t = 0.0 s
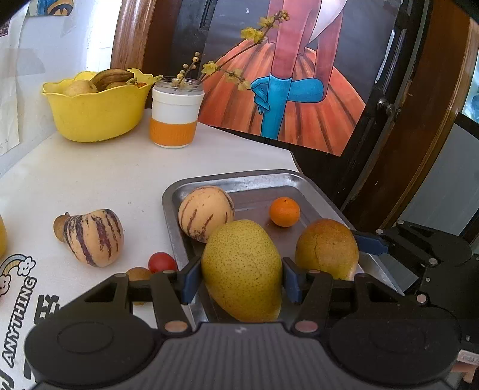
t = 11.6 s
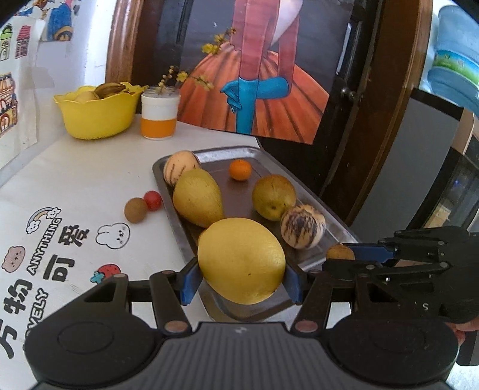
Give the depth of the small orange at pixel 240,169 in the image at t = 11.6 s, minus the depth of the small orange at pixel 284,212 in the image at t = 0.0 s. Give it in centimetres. 9.0cm
